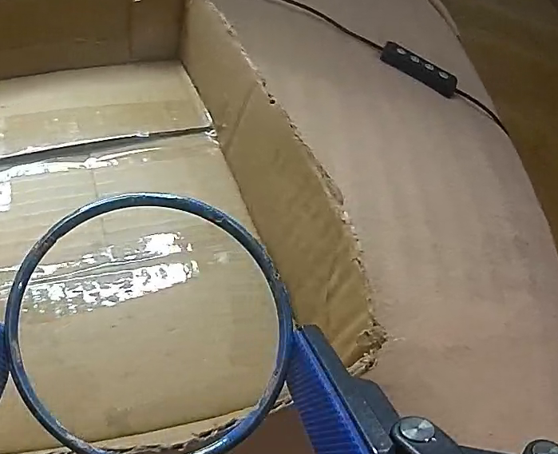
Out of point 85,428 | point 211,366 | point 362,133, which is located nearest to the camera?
point 85,428

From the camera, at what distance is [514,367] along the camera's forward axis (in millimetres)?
263

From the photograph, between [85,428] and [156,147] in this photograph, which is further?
[156,147]

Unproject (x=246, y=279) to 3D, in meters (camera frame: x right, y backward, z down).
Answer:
(-0.015, -0.237, 0.025)

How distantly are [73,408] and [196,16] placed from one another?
0.783 ft

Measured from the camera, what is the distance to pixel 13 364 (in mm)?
100

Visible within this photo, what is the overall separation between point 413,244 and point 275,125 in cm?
11.6

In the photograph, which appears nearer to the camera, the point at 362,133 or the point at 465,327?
the point at 465,327

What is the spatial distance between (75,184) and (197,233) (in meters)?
0.07

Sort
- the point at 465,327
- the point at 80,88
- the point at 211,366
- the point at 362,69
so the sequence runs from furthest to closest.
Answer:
the point at 362,69, the point at 80,88, the point at 465,327, the point at 211,366

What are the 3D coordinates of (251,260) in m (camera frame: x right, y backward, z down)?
(-0.014, -0.244, 0.017)

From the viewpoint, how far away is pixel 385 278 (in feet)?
0.89

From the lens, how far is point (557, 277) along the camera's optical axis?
0.32m

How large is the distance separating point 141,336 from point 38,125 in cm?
14.5

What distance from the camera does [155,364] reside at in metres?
0.20

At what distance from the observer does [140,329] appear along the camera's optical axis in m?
0.21

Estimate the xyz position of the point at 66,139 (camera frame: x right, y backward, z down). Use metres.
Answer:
(-0.121, -0.261, -0.051)

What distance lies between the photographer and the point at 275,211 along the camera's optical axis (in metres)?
0.24

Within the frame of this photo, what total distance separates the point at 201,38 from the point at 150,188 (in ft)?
0.34

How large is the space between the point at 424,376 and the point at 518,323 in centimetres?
8.6

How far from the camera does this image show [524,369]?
0.26 meters

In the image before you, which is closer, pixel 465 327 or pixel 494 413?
pixel 494 413

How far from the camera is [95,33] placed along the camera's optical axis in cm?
28.9
